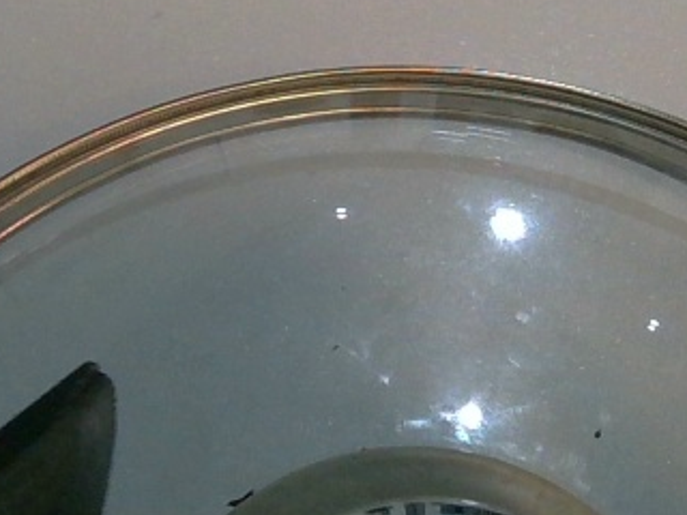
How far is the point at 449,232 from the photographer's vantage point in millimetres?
169

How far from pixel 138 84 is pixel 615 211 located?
10.7 cm

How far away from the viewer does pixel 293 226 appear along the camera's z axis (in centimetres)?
17.1

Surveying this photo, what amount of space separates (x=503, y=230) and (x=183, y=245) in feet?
0.207

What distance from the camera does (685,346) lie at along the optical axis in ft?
0.506

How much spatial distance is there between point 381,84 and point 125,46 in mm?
63

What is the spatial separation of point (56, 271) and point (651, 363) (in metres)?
0.113

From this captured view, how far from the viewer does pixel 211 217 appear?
0.564 ft

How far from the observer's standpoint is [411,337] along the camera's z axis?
0.521 feet

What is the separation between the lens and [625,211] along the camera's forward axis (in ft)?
0.555

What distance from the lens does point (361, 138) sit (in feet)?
0.592

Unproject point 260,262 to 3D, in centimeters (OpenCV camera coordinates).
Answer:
(-1.6, 0.1, 16.7)

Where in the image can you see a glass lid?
[372,177]

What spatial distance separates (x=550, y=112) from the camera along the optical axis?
18.1 centimetres

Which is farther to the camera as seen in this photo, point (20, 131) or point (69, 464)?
point (20, 131)

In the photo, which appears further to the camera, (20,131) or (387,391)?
(20,131)

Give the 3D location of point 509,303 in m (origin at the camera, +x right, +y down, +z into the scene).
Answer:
(0.031, 0.009, 0.161)

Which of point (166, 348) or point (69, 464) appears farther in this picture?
point (166, 348)
